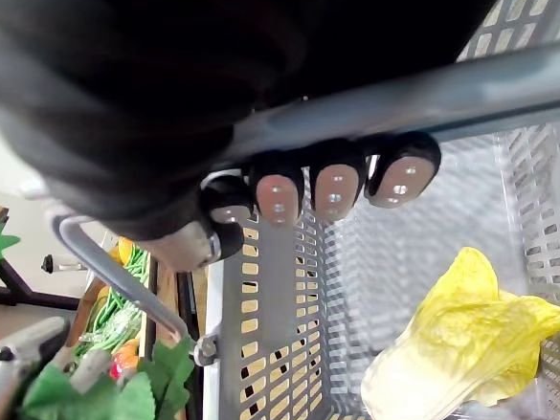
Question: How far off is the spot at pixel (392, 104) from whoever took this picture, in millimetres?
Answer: 76 mm

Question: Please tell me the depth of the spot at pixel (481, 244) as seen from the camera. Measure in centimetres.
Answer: 28.8 cm

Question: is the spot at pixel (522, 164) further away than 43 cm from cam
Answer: no

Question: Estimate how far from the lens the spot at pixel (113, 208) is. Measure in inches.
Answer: 2.7 in

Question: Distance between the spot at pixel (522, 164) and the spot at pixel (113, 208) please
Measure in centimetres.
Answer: 32.2 cm

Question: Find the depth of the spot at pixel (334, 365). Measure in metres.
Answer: 0.315 m

